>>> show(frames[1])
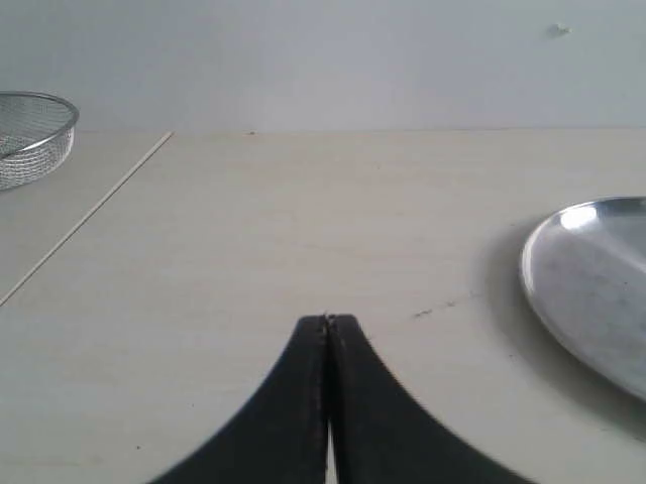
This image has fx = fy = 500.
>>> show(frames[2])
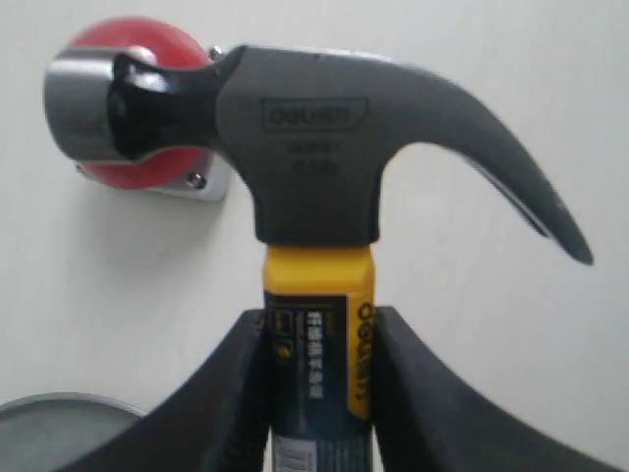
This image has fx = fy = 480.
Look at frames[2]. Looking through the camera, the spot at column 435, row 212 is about 279 millimeters away.
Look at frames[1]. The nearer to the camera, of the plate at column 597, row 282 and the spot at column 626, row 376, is the spot at column 626, row 376.
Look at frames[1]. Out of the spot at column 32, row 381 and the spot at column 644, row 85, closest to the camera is the spot at column 32, row 381.
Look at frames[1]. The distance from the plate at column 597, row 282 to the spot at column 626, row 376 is 96 millimeters.
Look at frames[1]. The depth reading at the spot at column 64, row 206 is 572 millimeters.
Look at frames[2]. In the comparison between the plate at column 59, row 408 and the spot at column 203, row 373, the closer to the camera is the spot at column 203, row 373.
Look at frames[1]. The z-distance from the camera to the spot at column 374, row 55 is 637 millimeters.
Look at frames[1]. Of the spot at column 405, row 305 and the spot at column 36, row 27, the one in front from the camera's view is the spot at column 405, row 305.
